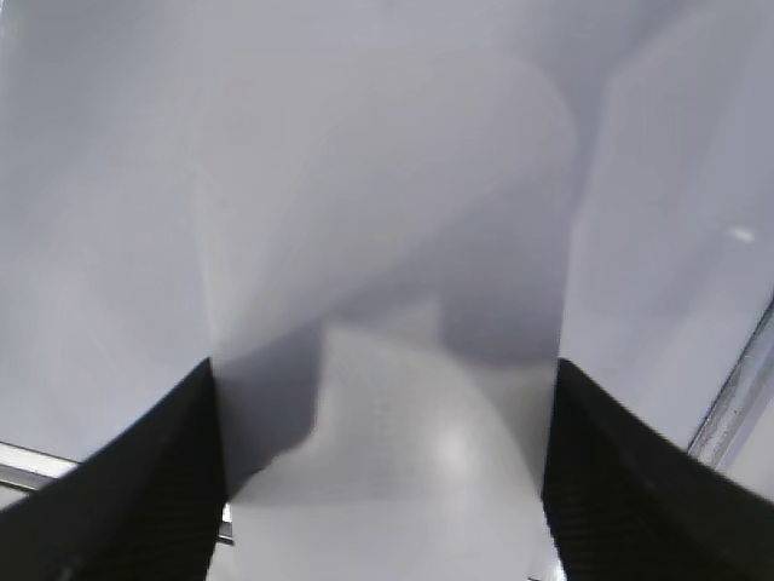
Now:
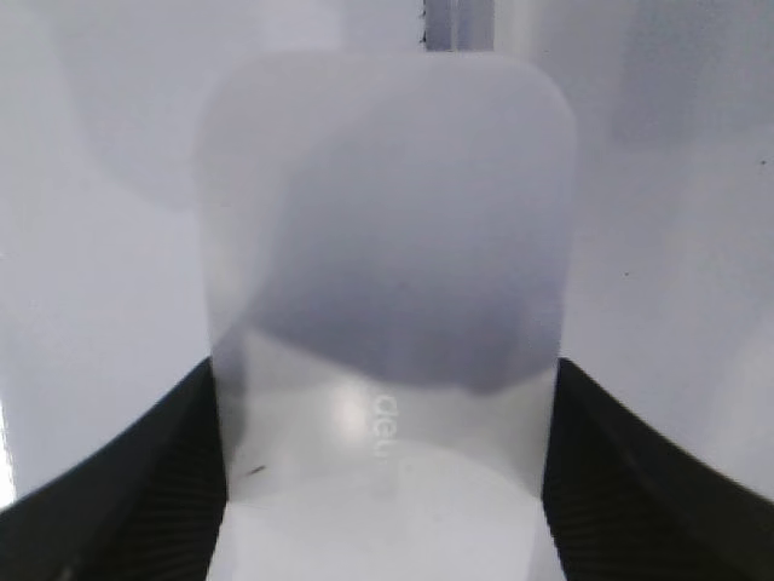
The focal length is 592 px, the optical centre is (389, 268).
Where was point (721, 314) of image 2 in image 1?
out of view
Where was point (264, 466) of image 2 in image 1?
moved
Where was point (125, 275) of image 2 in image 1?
[521, 28]
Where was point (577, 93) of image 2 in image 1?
out of view
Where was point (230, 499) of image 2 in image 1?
moved
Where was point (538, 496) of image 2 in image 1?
on the gripper
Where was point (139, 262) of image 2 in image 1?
[545, 18]
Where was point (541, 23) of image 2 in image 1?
out of view
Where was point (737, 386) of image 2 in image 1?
out of view
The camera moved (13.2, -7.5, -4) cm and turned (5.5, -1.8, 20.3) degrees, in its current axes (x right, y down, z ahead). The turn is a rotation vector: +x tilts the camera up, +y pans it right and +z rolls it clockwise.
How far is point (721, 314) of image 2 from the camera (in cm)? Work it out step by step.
Match in image 1: out of view, so can't triangulate
Depth by eye ~ 27.3 cm
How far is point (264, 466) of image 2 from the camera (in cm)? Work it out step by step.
Match in image 1: it moved, so can't triangulate
Depth by eye ~ 10.9 cm
